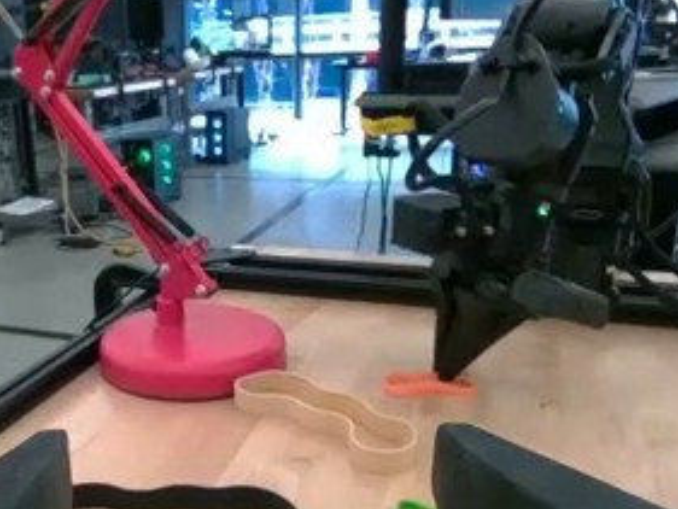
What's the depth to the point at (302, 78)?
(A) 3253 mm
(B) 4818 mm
B
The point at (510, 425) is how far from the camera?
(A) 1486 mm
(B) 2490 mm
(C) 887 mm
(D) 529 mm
D
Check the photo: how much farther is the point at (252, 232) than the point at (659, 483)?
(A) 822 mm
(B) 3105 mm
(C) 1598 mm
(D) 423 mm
B
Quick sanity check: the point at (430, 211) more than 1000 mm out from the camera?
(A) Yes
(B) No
B
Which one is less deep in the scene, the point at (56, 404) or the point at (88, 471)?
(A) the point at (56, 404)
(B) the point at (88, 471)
B
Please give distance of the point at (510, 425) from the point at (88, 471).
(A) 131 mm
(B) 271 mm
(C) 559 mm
B
